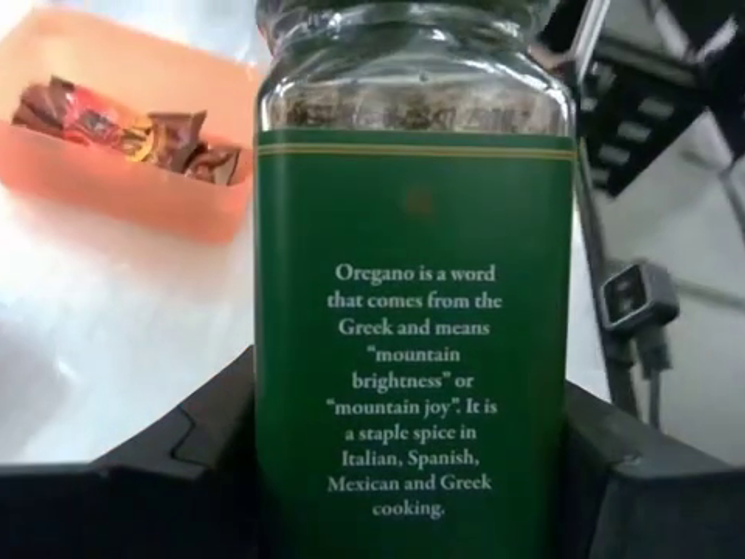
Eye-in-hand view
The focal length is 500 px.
in my own camera frame should I move up or down so I'm pointing straight at the green-lidded spice jar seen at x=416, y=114
Options: up | down
Answer: up
